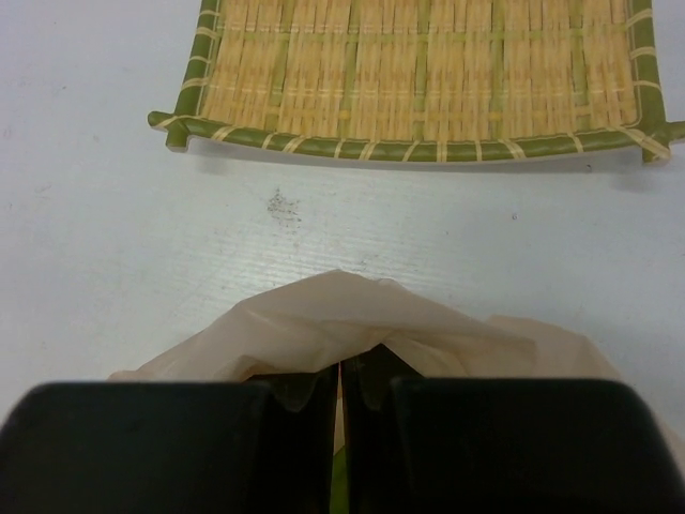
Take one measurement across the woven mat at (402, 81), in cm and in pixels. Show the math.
Real span: about 20.7 cm
Edge pixels: (182, 81), (659, 81)
Span in pixels = 659 - 182 = 477 px
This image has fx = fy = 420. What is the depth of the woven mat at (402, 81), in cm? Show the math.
Depth = focal length * real span / span in pixels = 420 * 20.7 / 477 = 18.2 cm
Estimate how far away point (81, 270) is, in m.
0.210
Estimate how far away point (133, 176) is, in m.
0.214
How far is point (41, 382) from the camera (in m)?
0.203
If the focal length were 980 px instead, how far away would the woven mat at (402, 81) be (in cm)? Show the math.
Depth = focal length * real span / span in pixels = 980 * 20.7 / 477 = 42.5 cm
